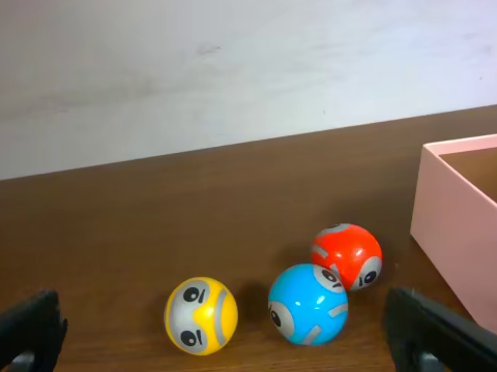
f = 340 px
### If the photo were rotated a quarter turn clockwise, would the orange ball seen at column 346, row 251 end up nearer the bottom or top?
bottom

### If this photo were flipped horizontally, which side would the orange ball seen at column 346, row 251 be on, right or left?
left

